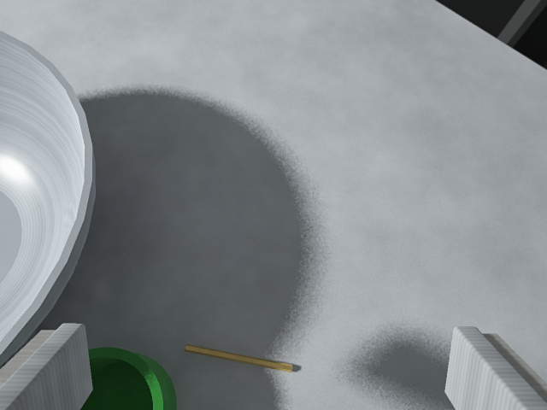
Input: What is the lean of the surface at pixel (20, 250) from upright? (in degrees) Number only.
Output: 80
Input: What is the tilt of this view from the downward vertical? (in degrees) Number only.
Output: 25
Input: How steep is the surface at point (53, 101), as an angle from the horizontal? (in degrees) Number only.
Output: 65
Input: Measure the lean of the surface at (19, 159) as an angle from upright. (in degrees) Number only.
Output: 54
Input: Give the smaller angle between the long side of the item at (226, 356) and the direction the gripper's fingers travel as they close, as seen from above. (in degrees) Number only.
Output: 10
